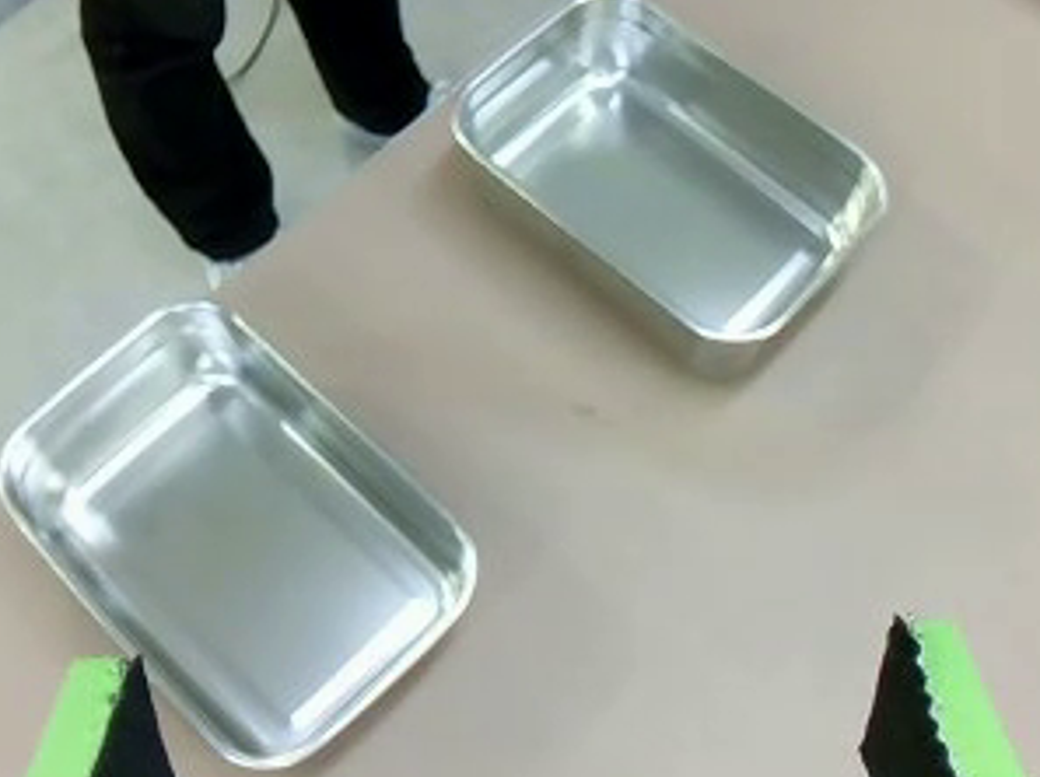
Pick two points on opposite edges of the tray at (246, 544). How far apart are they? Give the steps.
Actual size ≈ 13.0 cm
Edges: (117, 637), (348, 423)
Apparent size = √((348 − 117)² + (637 − 423)²) = 315 px
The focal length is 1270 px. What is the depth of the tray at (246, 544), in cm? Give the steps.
Distance from the camera = focal length × actual size / apparent size = 1270 × 13.0 / 315 = 52.4 cm
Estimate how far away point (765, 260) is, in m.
0.58
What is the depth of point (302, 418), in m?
0.54
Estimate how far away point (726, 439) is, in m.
0.56
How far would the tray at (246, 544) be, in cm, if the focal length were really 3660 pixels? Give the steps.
Distance from the camera = focal length × actual size / apparent size = 3660 × 13.0 / 315 = 151.0 cm
